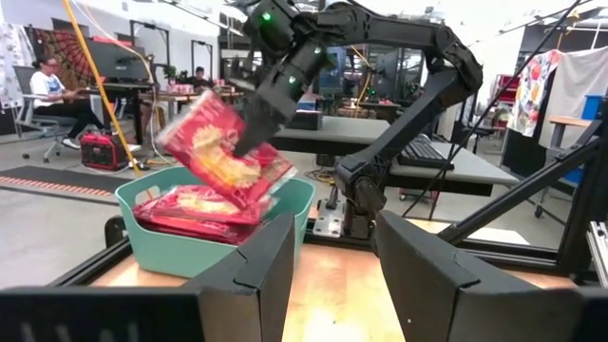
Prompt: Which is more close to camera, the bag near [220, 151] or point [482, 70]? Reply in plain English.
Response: The nearer to the camera, of the bag near [220, 151] and point [482, 70], is the bag near [220, 151].

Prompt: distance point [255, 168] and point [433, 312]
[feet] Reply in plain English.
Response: distance from point [255, 168] to point [433, 312] is roughly 1.3 feet

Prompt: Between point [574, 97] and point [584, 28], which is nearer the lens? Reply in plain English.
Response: Of point [584, 28] and point [574, 97], the one in front from the camera's view is point [574, 97].

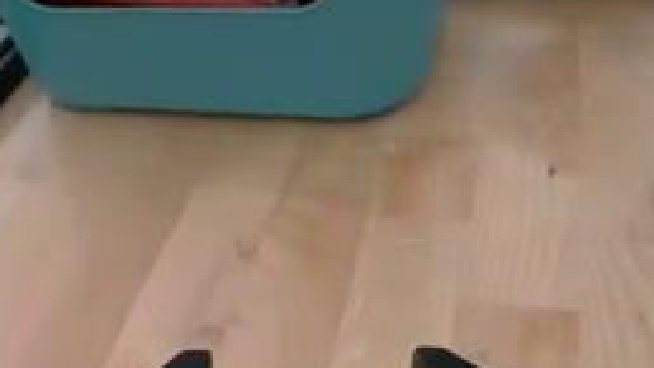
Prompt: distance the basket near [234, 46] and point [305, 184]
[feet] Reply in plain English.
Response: distance from the basket near [234, 46] to point [305, 184] is roughly 0.3 feet

